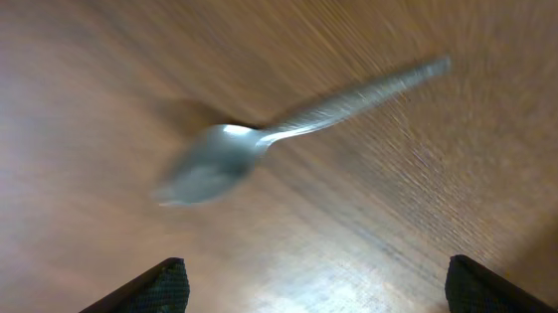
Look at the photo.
From the camera's view, the plain steel utensil handle at <363, 97> is not on which side of the thin metal utensil at <217, 162>: right or left? left
Looking from the camera, where would a wedge on the plain steel utensil handle at <363, 97> stop it from drifting sideways into the thin metal utensil at <217, 162>, left or right? left
